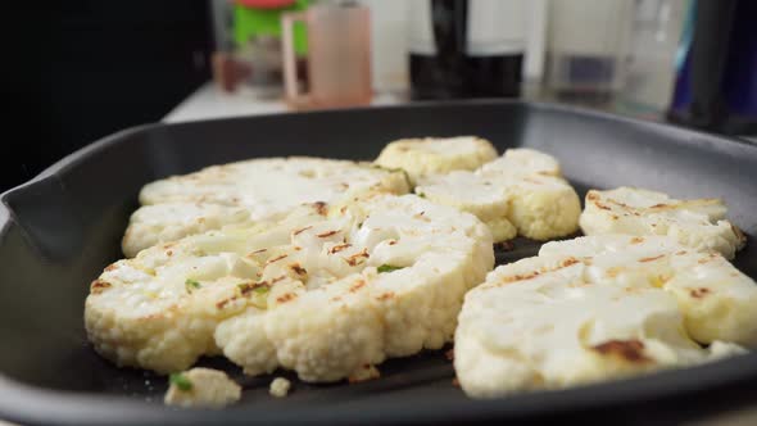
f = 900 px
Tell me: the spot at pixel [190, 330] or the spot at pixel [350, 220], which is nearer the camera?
spot at pixel [190, 330]
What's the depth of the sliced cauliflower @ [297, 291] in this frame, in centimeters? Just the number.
29.7
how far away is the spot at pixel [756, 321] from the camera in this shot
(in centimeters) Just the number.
28.1
